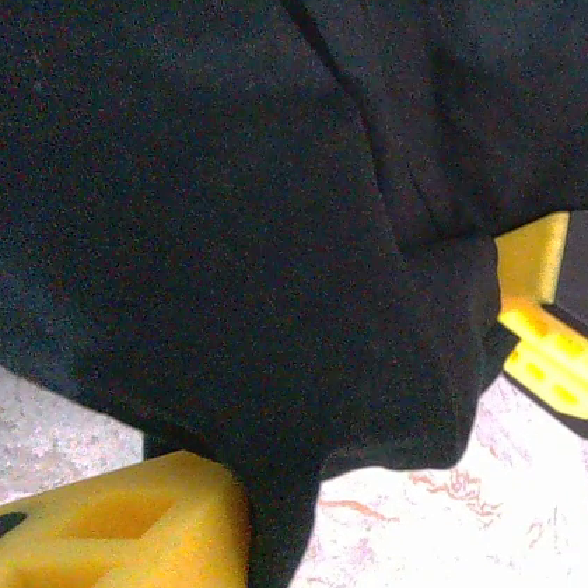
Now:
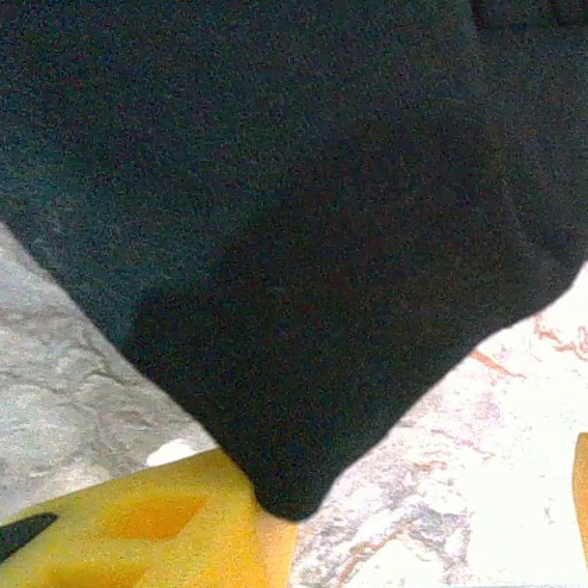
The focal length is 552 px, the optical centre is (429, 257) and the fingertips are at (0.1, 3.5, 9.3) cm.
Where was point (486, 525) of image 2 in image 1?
out of view
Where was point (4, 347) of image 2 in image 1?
out of view
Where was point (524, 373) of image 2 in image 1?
[399, 516]
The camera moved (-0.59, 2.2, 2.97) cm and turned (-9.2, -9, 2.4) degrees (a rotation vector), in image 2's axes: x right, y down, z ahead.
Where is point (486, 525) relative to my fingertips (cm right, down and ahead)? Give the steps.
In image 1: out of view, so can't triangulate
Estimated depth ≈ 16.8 cm
Right of the camera = (x - centre x) × depth / focal length = (486 - 429) × 16.8 / 552 = 1.7 cm
Down from the camera = (y - centre y) × depth / focal length = (525 - 257) × 16.8 / 552 = 8.2 cm
From the fingertips = (right, down, depth) - fingertips = (1.7, 8.2, 16.8) - (0.1, 3.5, 9.3) = (1.6, 4.7, 7.5) cm
Between the fingers? no
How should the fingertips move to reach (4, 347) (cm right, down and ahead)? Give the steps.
In image 1: out of view, so can't triangulate
Estimated depth ≈ 7.9 cm
Right of the camera = (x - centre x) × depth / focal length = (4 - 429) × 7.9 / 552 = -6.1 cm
Down from the camera = (y - centre y) × depth / focal length = (347 - 257) × 7.9 / 552 = 1.3 cm
From the fingertips = (right, down, depth) - fingertips = (-6.1, 1.3, 7.9) - (0.1, 3.5, 9.3) = (-6.2, -2.2, -1.4) cm
Between the fingers? no
